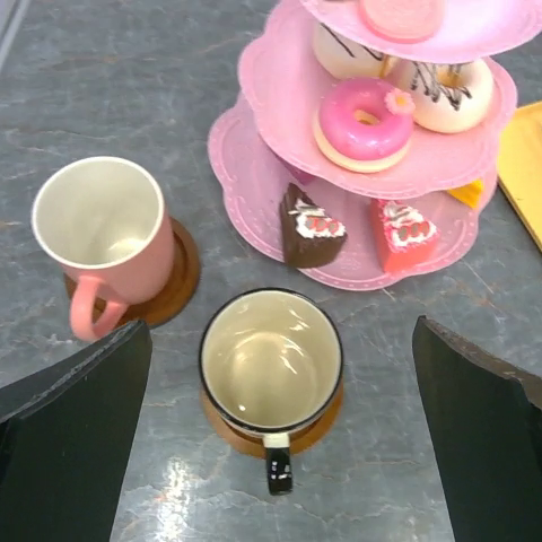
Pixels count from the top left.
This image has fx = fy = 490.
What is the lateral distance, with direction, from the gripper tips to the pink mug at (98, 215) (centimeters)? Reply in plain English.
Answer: Taken left-right from the claw, the pink mug at (98, 215) is located 14.0 cm left.
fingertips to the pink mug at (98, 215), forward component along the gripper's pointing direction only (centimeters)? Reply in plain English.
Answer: Looking down the gripper's axis, the fingertips are behind the pink mug at (98, 215) by 18.6 cm.
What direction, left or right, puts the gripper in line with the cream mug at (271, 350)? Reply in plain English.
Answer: To reach the cream mug at (271, 350), the hand has to go left.
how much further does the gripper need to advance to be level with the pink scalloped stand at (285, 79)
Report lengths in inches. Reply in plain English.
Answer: Looking down the gripper's axis, the fingertips are behind the pink scalloped stand at (285, 79) by 10.4 in.
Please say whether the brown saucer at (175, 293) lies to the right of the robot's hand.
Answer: No
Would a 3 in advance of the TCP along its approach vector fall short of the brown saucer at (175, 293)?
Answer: Yes
